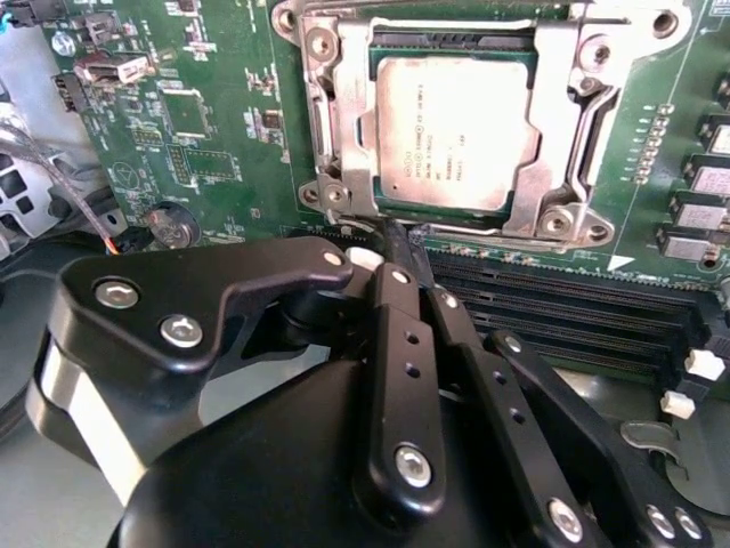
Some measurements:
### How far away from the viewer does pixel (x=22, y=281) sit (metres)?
about 0.238m

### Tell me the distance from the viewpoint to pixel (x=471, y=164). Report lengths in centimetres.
about 12.7cm

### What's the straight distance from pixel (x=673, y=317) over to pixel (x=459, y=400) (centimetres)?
about 9.4cm

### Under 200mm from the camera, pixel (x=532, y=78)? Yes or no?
yes

